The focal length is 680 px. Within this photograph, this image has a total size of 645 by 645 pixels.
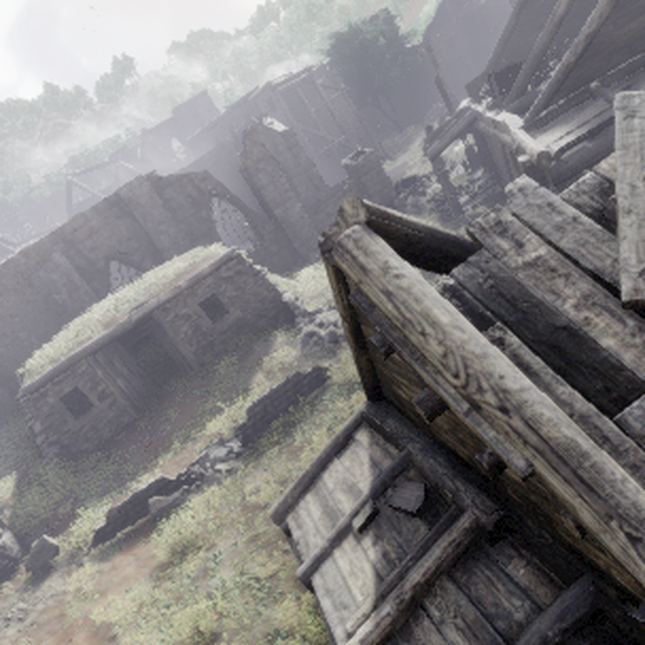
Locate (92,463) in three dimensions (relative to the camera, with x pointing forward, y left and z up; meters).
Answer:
(22.51, 7.36, -4.71)

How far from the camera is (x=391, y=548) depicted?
7741 mm

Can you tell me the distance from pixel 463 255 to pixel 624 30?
1427cm

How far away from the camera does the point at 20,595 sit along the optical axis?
18.2 m

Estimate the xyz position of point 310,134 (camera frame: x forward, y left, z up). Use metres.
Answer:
(60.32, 0.53, 14.57)

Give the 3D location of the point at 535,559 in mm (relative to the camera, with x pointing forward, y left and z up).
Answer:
(5898, -2000, -2209)

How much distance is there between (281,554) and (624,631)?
10.8 m

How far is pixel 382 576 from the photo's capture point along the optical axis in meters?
7.46

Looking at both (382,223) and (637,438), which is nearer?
(637,438)

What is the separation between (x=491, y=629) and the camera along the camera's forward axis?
5.53 meters

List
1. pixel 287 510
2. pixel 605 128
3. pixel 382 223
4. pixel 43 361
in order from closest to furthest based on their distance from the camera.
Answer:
1. pixel 382 223
2. pixel 287 510
3. pixel 605 128
4. pixel 43 361

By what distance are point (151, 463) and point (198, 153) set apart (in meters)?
44.0

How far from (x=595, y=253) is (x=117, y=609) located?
14238 mm

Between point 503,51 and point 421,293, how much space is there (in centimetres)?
2917

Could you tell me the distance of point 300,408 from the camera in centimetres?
1933

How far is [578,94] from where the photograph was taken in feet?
61.5

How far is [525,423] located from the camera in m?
4.62

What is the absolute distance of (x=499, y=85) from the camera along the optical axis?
2543 centimetres

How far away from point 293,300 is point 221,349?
3.11 meters

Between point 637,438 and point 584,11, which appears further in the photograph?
point 584,11

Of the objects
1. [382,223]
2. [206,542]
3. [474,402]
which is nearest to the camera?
[474,402]

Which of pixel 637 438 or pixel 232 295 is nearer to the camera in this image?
pixel 637 438

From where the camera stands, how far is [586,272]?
218 inches
